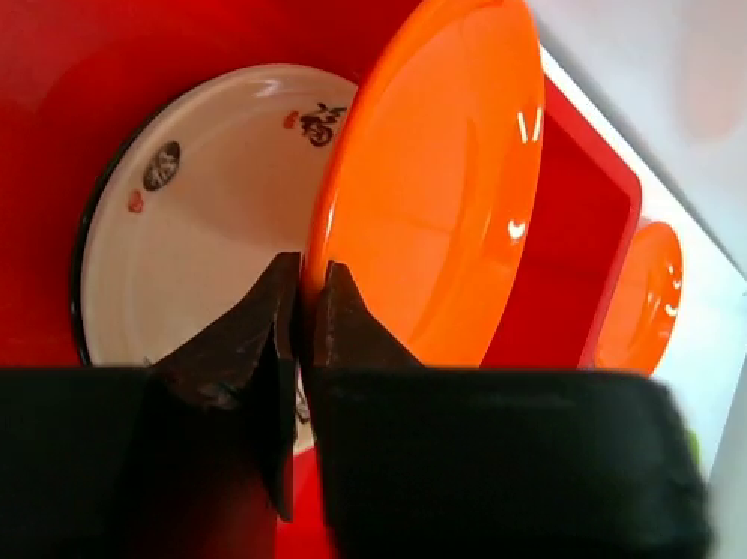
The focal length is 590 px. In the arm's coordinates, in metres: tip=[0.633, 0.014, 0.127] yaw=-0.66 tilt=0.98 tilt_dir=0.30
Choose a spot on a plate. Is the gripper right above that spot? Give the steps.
Plate: at (209, 191)
Spot straight below the gripper: (188, 233)
Error right in the image ≈ 0.007 m
Error up in the image ≈ 0.013 m
Image right, in the arm's axes = (cos(yaw), sin(yaw)) = (cos(-0.66), sin(-0.66)) = (0.790, -0.613)
Image up, in the arm's axes = (-sin(yaw), cos(yaw)) = (0.613, 0.790)
Move = error right × image right + error up × image up = 0.007 × (0.790, -0.613) + 0.013 × (0.613, 0.790) = (0.013, 0.006) m
Goal = tip + move = (0.633, 0.014) + (0.013, 0.006) = (0.646, 0.020) m
Length of the move = √(0.013² + 0.006²) = 0.014 m
Lined up (within 0.02 m)? 0.014 < 0.02, so yes
